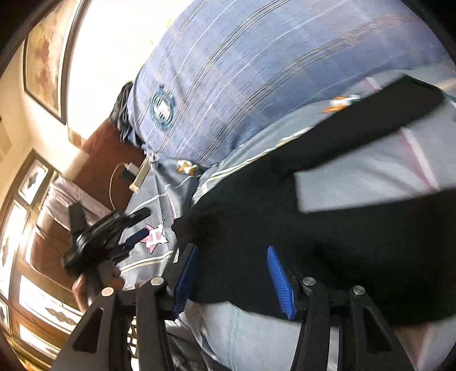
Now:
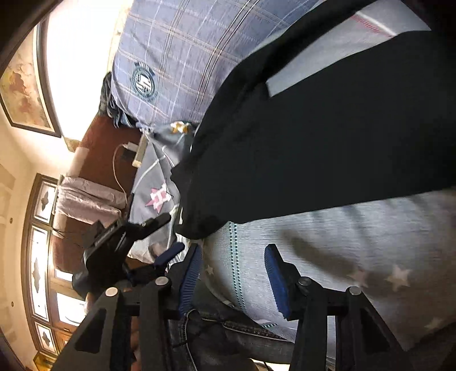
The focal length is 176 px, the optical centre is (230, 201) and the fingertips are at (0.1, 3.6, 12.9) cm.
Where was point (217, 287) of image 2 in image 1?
[208, 344]
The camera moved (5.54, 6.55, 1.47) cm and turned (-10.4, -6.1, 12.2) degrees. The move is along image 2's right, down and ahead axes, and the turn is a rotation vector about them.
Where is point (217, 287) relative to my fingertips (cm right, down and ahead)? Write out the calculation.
In image 1: (208, 344)
Lens distortion: too large to triangulate
Depth by eye ≈ 22.6 cm
Right of the camera ≈ -1.9 cm
Down from the camera ≈ 12.2 cm
From the fingertips = (right, down, depth) - fingertips = (-1.9, 12.2, 22.6) - (0.1, 3.6, 12.9) = (-2.0, 8.6, 9.7) cm
Is that point where the fingertips would close? no
